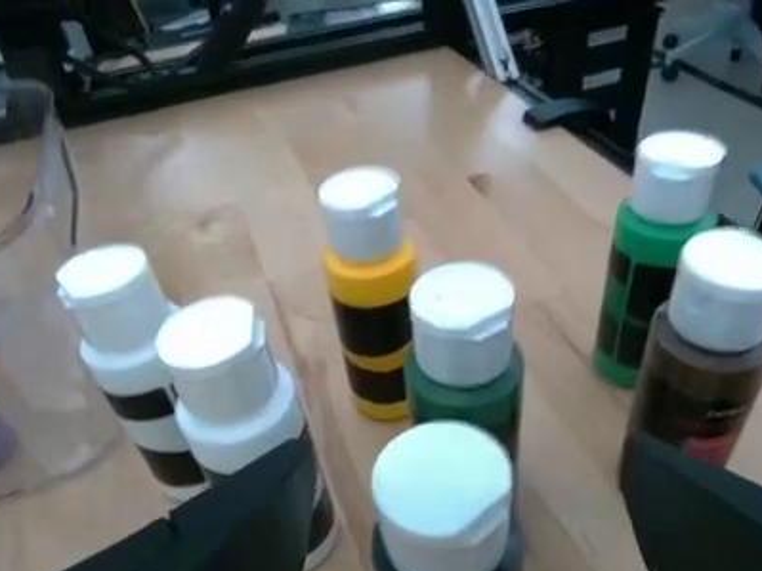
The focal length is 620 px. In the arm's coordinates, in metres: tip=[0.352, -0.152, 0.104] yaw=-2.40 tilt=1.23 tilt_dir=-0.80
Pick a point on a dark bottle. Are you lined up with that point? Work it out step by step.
Dark bottle: pixel (442, 526)
Where the gripper would land, going straight down: (465, 491)
Gap right in the image ≈ -0.005 m
Gap up in the image ≈ -0.007 m
Image right, in the arm's axes = (cos(yaw), sin(yaw)) = (cos(-2.40), sin(-2.40)) = (-0.737, -0.675)
Image up, in the arm's axes = (-sin(yaw), cos(yaw)) = (0.675, -0.737)
Move = gap right * image right + gap up * image up = -0.005 * (-0.737, -0.675) + (-0.007) * (0.675, -0.737) = (-0.001, 0.009) m
Goal = tip + move = (0.352, -0.152) + (-0.001, 0.009) = (0.351, -0.143) m
Distance to move = sqrt((-0.001)^2 + 0.009^2) = 0.009 m
Lined up (within 0.02 m)? 0.009 < 0.02, so yes
